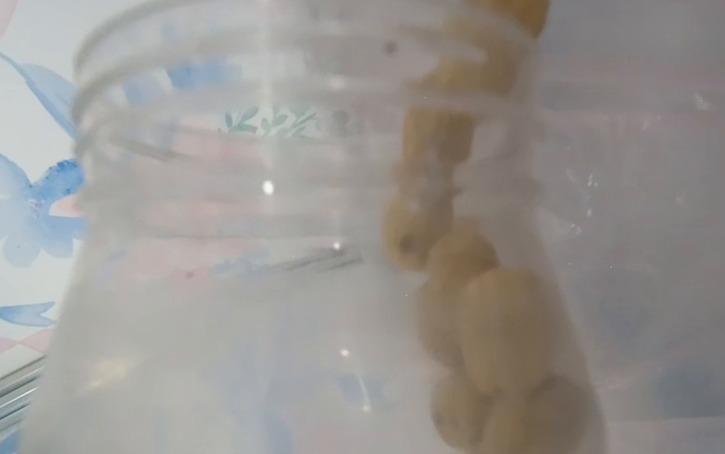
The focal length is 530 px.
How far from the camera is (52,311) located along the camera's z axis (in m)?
0.522

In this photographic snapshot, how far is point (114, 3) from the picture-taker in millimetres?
399

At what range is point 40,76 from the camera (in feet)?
1.315

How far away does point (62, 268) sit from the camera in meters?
0.499

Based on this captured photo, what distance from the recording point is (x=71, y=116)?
0.421 m

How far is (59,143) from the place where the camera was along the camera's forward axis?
435 millimetres
